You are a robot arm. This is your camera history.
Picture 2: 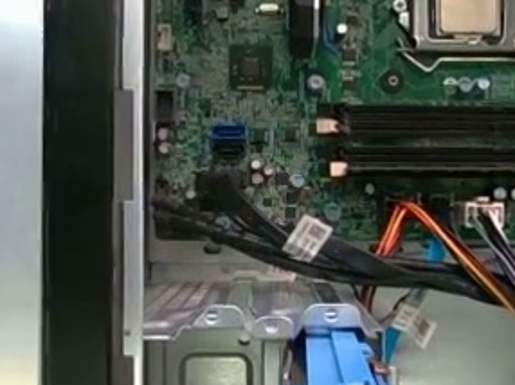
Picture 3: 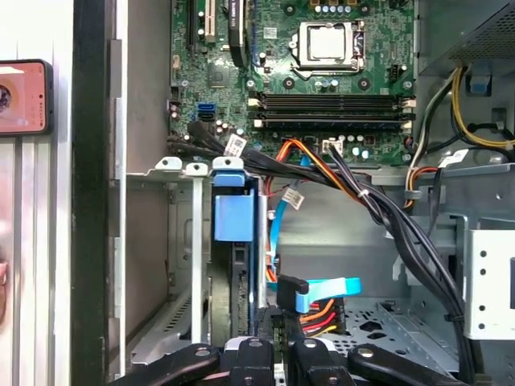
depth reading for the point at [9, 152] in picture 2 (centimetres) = 37.4
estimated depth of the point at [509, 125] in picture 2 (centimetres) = 34.8
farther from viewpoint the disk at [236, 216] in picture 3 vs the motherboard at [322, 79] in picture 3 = motherboard
